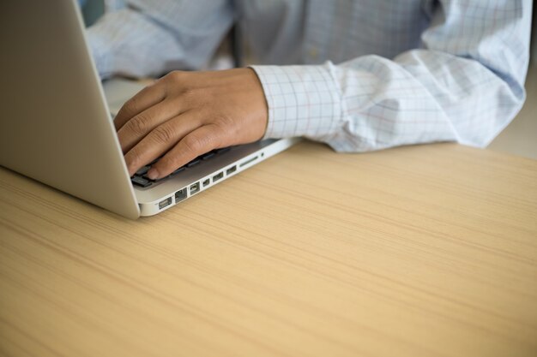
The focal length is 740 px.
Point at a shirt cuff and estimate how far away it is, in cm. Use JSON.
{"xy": [301, 101], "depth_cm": 74.5}
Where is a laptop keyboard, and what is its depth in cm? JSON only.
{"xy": [147, 181], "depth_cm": 65.7}
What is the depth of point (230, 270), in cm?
57.9
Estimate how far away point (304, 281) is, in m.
0.570
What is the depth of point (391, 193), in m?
0.681
